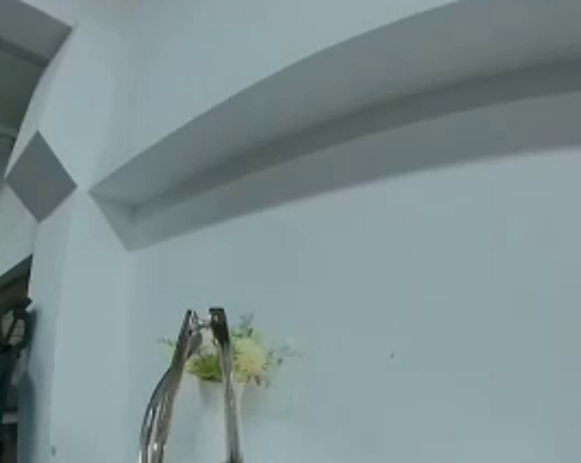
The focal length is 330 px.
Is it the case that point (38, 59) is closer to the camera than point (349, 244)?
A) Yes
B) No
B
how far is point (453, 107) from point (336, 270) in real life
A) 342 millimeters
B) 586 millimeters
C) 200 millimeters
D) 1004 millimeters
A
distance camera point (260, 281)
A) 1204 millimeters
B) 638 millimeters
B
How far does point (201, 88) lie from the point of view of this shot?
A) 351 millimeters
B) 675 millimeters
B
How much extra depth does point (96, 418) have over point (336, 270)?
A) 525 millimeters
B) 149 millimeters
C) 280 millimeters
B
